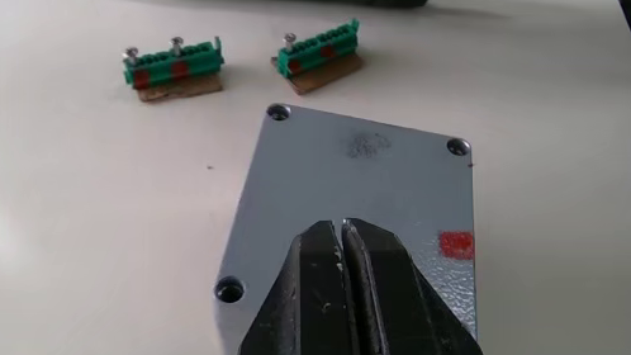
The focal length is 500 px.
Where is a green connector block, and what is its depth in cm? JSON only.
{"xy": [308, 53], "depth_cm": 25.1}
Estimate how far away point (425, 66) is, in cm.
27.4
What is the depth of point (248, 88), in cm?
25.7
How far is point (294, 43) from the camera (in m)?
0.252
